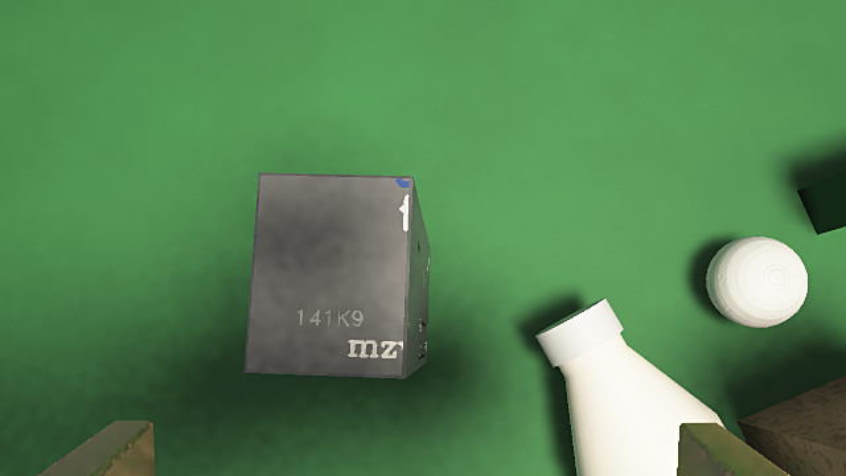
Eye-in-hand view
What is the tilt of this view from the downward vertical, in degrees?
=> 9
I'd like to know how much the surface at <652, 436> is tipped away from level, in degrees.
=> 23
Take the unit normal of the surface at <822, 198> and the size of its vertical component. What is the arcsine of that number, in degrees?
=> 0
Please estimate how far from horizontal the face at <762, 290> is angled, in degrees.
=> 23
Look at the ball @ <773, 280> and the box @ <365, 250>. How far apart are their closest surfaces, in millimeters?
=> 111
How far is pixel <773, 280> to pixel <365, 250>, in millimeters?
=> 168
